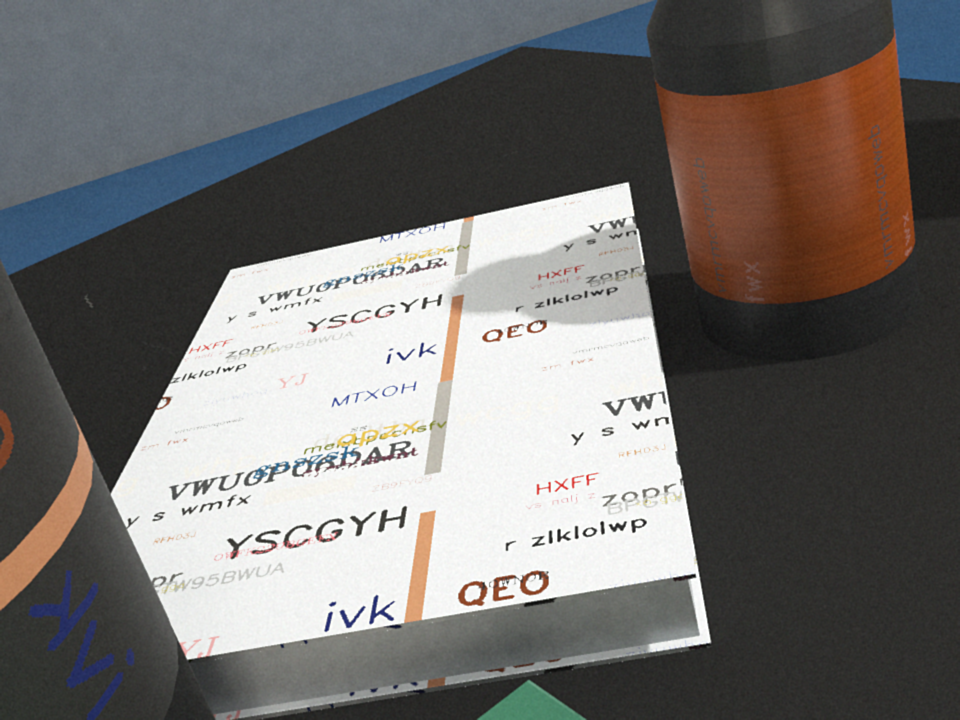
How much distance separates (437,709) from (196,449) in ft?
0.326

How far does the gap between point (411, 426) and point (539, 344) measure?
3.8 centimetres

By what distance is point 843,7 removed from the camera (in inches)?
9.80

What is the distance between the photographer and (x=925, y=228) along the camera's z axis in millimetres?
325

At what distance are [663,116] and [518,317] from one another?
2.33 inches

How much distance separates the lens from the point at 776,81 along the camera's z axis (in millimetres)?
252

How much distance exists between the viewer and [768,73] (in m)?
0.252

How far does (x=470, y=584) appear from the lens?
21.5 centimetres

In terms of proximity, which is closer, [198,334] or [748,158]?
[748,158]

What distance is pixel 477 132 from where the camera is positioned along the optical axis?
0.496m

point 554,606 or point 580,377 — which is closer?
point 554,606

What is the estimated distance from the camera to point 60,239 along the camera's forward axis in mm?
3049

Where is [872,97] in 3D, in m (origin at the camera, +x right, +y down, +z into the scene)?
(0.082, -0.055, 0.259)

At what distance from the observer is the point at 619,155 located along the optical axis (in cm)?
43.1

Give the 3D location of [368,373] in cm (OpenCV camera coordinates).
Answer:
(-2.7, 0.3, 29.6)

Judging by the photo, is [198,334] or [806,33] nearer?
[806,33]

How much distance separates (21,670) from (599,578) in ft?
0.320

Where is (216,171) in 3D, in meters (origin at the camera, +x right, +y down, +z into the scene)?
(-0.685, -0.490, 3.232)

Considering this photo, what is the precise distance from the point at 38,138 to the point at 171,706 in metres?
3.480

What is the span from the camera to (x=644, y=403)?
0.253 metres

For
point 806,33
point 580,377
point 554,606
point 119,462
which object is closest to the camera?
point 554,606

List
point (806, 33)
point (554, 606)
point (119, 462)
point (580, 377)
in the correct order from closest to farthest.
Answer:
point (554, 606)
point (806, 33)
point (580, 377)
point (119, 462)

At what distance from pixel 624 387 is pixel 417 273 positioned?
99 mm
